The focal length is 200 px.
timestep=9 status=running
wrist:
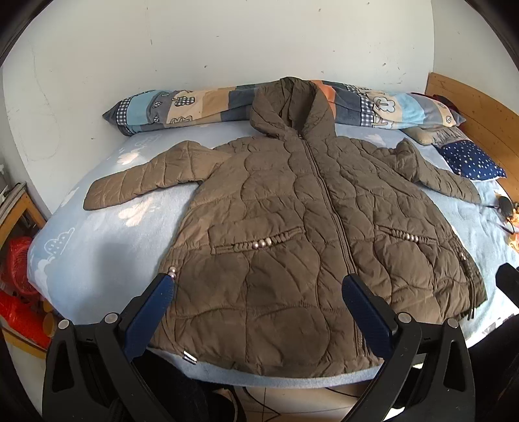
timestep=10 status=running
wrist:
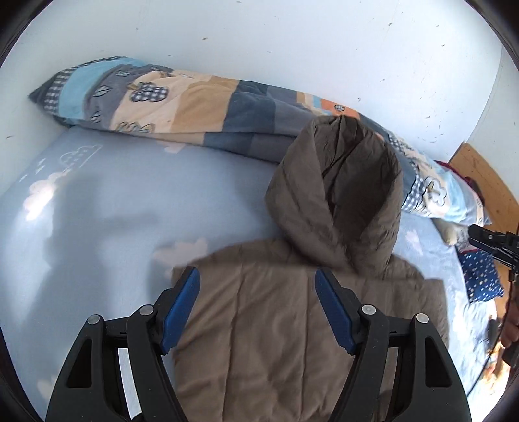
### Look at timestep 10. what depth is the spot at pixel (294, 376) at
14cm

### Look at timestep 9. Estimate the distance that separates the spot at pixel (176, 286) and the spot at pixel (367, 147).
59cm

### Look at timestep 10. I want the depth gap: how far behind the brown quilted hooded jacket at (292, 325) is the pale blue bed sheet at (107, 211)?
10cm

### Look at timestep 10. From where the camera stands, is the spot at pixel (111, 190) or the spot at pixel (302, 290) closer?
The spot at pixel (302, 290)

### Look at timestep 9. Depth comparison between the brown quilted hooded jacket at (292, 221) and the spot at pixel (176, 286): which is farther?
The brown quilted hooded jacket at (292, 221)

